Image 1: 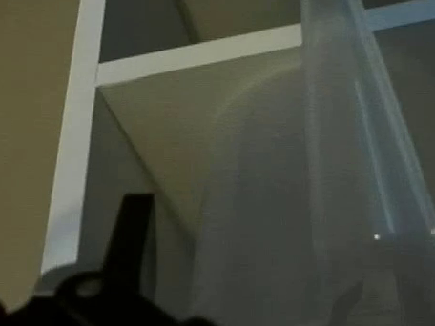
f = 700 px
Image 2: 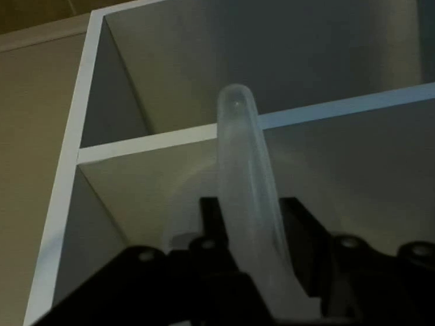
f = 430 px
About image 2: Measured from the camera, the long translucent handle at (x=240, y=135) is 22 centimetres away.
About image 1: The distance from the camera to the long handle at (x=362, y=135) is 21 centimetres.
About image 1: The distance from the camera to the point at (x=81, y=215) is 25 centimetres.
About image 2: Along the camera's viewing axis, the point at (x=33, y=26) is 123 centimetres out.
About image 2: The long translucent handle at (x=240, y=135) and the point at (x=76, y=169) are 11 centimetres apart.
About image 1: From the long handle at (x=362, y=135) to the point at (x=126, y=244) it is 10 centimetres.
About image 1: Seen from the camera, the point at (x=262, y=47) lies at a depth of 28 centimetres.
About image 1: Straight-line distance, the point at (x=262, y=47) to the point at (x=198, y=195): 9 centimetres.
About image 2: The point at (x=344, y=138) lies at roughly 26 centimetres from the camera.
